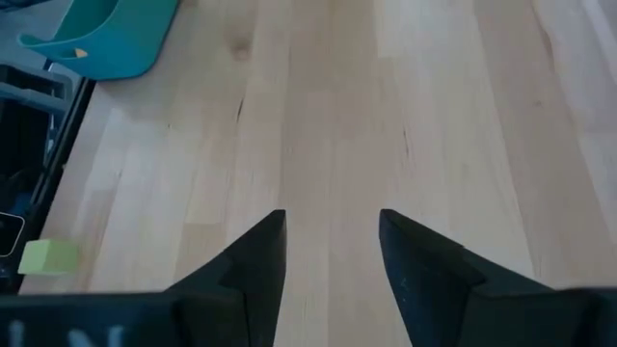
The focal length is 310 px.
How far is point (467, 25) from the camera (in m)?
0.295
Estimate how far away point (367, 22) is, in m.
0.331
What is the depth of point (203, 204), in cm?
29.8
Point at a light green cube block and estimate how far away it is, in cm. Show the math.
Position in the image: (50, 258)
Opposite edges: (48, 239), (48, 274)
Span in pixels = 274 - 239 = 35 px
True span: about 3.3 cm
Distance from the camera = focal length * true span / span in pixels = 310 * 3.3 / 35 = 29.2 cm
